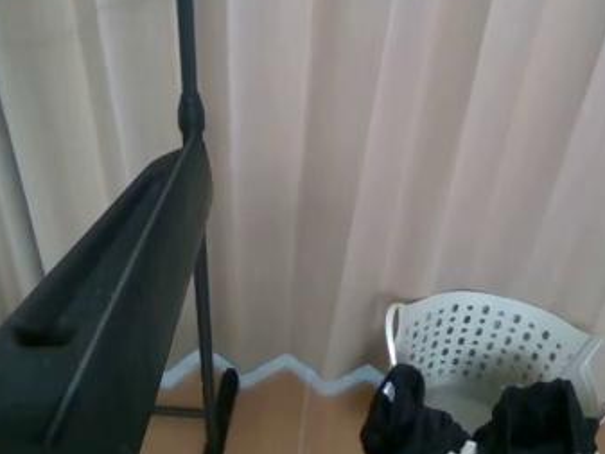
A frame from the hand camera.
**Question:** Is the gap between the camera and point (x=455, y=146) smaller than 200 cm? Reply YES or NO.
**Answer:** YES

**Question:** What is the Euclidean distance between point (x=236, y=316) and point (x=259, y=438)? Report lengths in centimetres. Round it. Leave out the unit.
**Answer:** 28

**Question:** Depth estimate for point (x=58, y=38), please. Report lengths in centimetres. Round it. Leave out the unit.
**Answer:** 98

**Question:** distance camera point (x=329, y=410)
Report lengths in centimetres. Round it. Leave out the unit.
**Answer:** 142

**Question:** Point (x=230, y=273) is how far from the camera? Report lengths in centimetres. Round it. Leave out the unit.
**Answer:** 124

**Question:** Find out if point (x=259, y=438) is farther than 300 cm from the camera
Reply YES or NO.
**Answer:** NO

